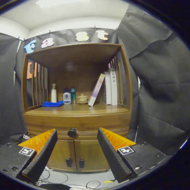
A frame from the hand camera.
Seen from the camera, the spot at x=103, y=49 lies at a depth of 0.428 m.
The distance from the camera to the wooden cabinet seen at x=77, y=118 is 0.343 m.
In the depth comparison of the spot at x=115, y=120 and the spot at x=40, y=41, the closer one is the spot at x=115, y=120.
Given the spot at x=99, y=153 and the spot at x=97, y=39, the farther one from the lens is the spot at x=97, y=39.
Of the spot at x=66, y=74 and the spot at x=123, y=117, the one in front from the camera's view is the spot at x=123, y=117.
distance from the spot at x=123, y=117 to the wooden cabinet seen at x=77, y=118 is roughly 0.205 m
